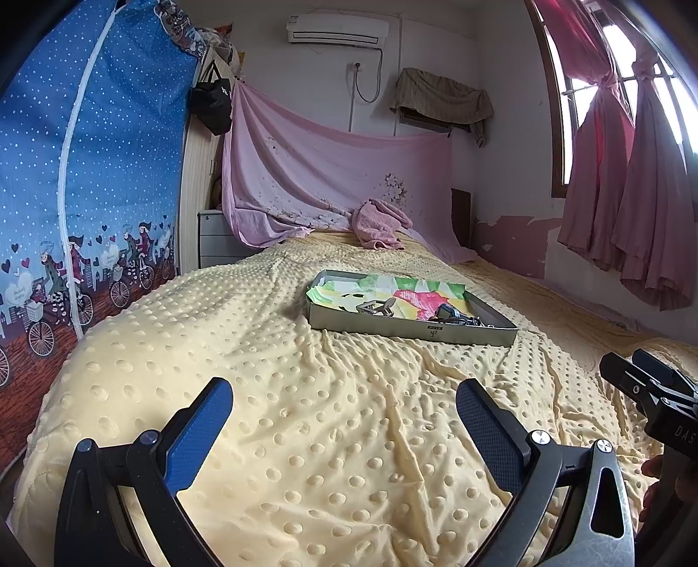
A string stretched from the surface at 143,264 to the surface at 194,113 would measure 83.0 centimeters.
A string stretched from the surface at 436,234 to the surface at 313,314 would measure 170.6 centimeters.
A string stretched from the surface at 217,247 to the surface at 491,172 would measure 195.0 centimeters.
The distance from the camera to the surface at 217,247 is 144.1 centimeters.
The surface at 506,287 sits 107.7 centimeters from the camera.
